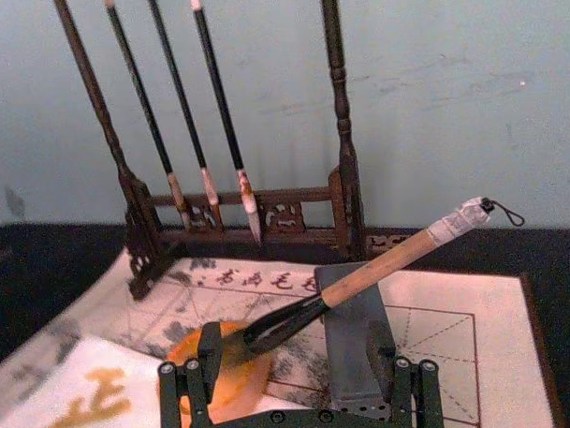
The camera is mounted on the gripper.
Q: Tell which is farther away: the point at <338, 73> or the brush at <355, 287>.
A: point at <338, 73>
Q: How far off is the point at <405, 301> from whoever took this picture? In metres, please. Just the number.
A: 0.340
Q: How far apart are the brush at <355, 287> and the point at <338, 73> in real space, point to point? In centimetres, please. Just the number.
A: 16.3
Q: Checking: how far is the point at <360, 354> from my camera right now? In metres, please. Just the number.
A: 0.227
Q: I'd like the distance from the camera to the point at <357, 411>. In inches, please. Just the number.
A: 7.9
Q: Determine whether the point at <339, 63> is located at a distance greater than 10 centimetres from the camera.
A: yes
